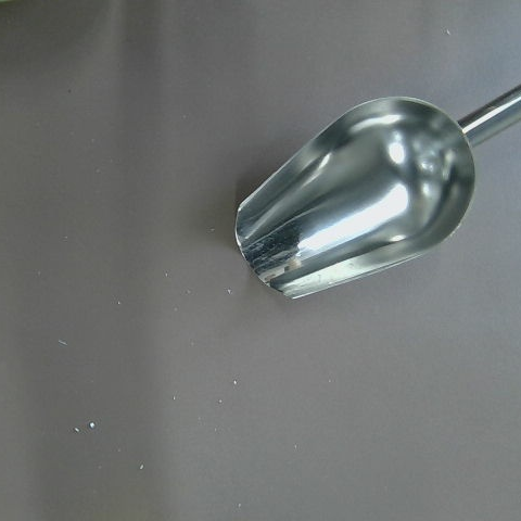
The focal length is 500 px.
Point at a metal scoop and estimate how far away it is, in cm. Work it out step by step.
Pixel: (356, 194)
Edges: (359, 104), (455, 229)
Span in pixels = √((455 - 359)² + (229 - 104)²) = 158 px
Physical span ≈ 9.5 cm
Distance = focal length × physical span / span in pixels = 500 × 9.5 / 158 = 30.1 cm
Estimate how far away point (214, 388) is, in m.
0.344
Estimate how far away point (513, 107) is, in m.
0.311
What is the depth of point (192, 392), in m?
0.344
